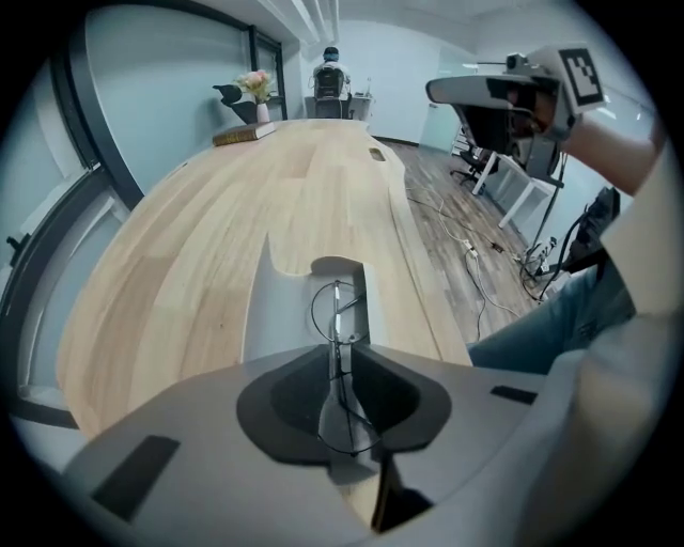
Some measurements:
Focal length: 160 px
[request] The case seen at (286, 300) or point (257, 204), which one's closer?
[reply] The case seen at (286, 300).
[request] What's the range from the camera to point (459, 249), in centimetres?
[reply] Around 115 centimetres.
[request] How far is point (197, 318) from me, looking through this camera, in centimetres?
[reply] Around 12 centimetres.
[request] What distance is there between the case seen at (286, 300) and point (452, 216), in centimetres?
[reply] Around 185 centimetres.
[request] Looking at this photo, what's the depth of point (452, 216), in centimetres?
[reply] Around 141 centimetres.
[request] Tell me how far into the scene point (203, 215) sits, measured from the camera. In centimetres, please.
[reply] Around 21 centimetres.
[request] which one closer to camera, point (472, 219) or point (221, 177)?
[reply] Point (221, 177).
